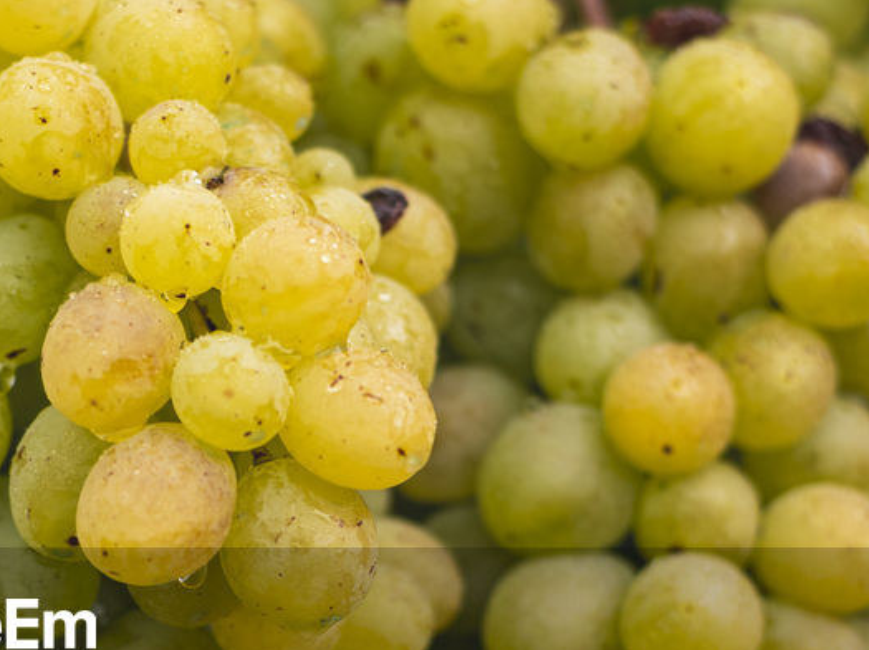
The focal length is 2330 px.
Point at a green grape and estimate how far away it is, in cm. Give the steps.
Pixel: (298, 544)
Edges: (260, 468), (336, 621)
Apparent size = √((336 − 260)² + (621 − 468)²) = 171 px
Real size ≈ 1.8 cm
Depth = focal length × real size / apparent size = 2330 × 1.8 / 171 = 24.5 cm
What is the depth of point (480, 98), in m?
0.312
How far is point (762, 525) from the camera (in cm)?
30.8
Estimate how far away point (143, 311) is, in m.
0.245
